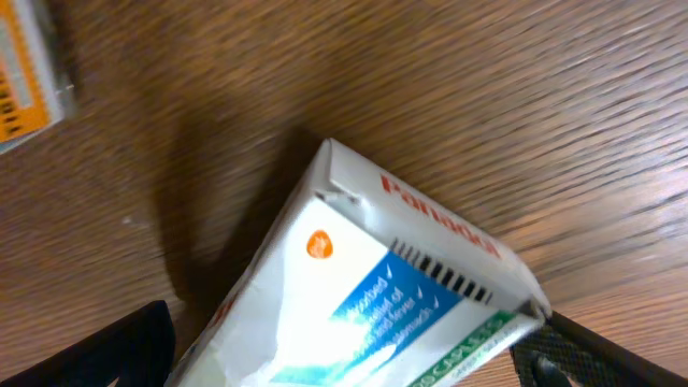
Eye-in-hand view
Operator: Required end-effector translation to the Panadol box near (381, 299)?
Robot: 0.008 m right, 0.027 m up and 0.022 m back, gripper frame.
